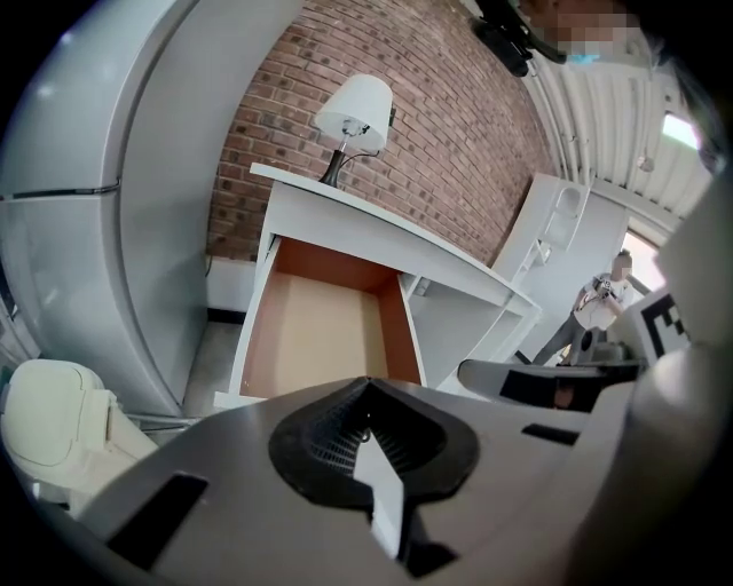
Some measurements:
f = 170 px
How much is the distance from the drawer near (316,325) to the spot at (504,193)?
A: 956 mm
B: 1805 mm
B: 1805 mm
Find the real distance, not the image one, between the spot at (289,271) and the spot at (408,372).
A: 341 mm
B: 168 mm
A: 341 mm
How far is the drawer near (316,325) from me, looking through this camera?
A: 1161 mm
B: 355 mm
C: 642 mm
D: 197 mm
B: 355 mm
Guess how far the spot at (408,372) is from the lens.
A: 31 mm
B: 68 mm
C: 146 mm
D: 315 mm
D: 315 mm
What depth would a depth sensor at the camera report for the spot at (504,193)?
A: 2208 mm
B: 4154 mm
C: 1174 mm
C: 1174 mm
What depth does the camera see the spot at (289,271) at?
A: 608 mm
B: 961 mm
C: 385 mm
D: 1517 mm
C: 385 mm
The spot at (430,353) and the spot at (280,158): which one is nearer to the camera?
A: the spot at (280,158)
B: the spot at (430,353)
A: the spot at (280,158)
Which is closer to the camera if you compare the spot at (354,348) and the spot at (460,278)?
A: the spot at (460,278)
B: the spot at (354,348)
B: the spot at (354,348)
